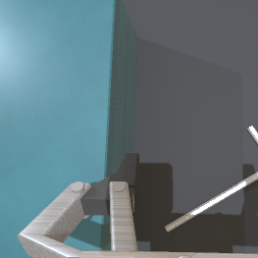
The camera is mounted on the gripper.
Is the box at x=19, y=149 out past 7.6cm from the camera?
yes
Please report the distance between the lens and the spot at x=239, y=40. Round it.
18cm
Need depth of the spot at x=223, y=133 from the camera. Round it.
17cm
Now find how far the box at x=19, y=149 is from the spot at x=144, y=146. Round it.
8cm
